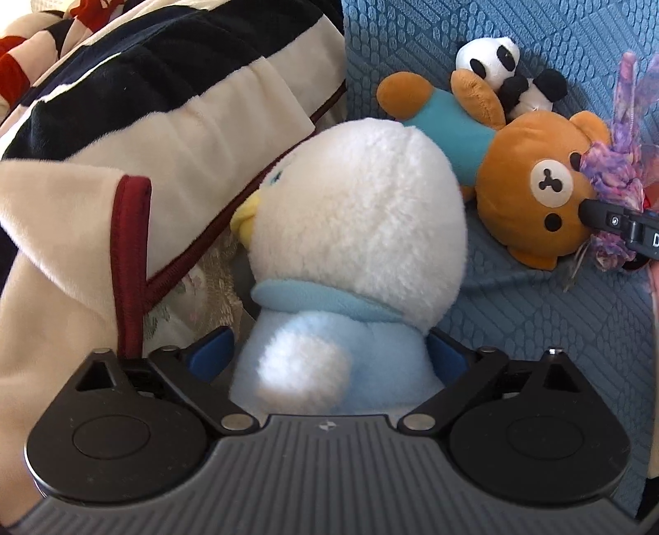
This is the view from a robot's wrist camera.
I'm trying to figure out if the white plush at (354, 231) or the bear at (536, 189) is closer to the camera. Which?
the white plush
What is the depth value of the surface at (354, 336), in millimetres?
104 millimetres
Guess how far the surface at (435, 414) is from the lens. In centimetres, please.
6 centimetres
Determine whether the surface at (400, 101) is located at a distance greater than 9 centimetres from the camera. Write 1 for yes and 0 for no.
1
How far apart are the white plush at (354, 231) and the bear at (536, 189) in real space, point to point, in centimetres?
16 centimetres
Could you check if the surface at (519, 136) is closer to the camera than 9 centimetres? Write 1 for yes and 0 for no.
0
